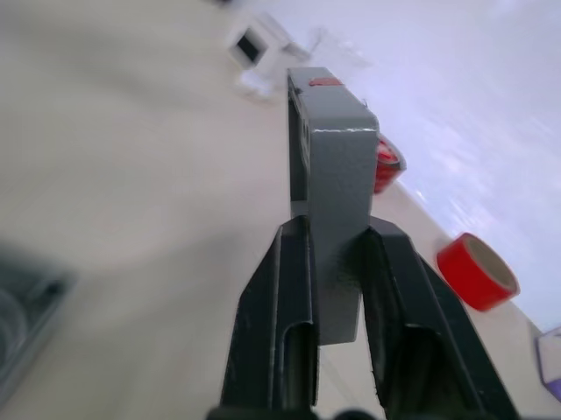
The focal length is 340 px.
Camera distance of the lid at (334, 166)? About 7.7 centimeters
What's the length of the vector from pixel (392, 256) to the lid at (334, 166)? About 2.3 centimeters
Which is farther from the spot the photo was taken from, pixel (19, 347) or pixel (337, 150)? Pixel (19, 347)
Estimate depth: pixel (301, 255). About 7.5 centimeters
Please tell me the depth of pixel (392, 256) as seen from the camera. About 7.2 centimeters
